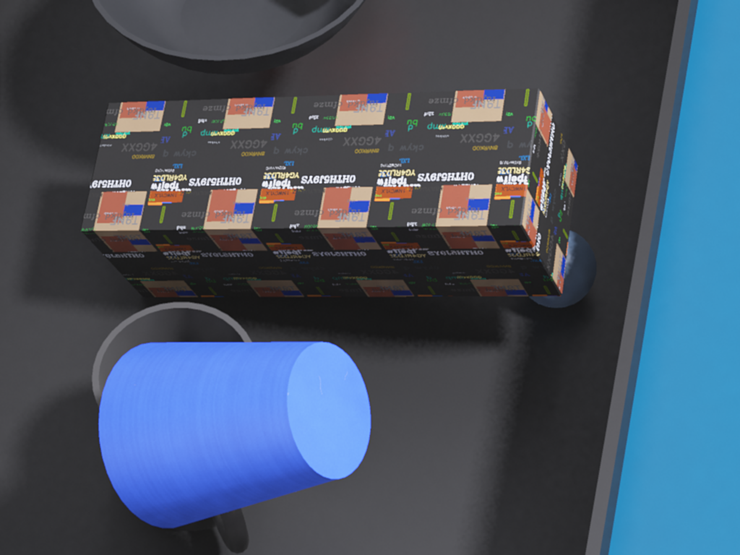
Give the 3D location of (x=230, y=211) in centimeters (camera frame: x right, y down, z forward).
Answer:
(-6.6, -3.1, 107.9)

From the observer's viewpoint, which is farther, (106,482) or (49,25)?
(49,25)

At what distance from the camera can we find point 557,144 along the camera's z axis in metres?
1.082

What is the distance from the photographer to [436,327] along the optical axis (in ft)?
3.763

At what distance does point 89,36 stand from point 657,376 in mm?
372

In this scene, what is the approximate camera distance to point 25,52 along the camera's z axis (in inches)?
49.49

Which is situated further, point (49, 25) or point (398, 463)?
point (49, 25)

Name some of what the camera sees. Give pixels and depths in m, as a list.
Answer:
- box [335, 196]: 1.064 m

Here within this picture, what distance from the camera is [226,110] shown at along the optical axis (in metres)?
1.106

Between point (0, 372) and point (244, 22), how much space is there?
0.218m

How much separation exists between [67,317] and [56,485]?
0.097m

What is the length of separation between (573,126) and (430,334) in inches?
5.90

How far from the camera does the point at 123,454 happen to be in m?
0.953

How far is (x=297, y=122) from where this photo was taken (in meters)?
1.089

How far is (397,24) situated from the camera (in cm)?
125.6

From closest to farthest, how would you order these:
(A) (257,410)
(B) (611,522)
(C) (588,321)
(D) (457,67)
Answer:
(A) (257,410) → (B) (611,522) → (C) (588,321) → (D) (457,67)

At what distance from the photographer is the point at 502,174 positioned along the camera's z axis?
104.0cm

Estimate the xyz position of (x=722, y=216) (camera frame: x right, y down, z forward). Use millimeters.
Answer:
(182, -32, 1180)
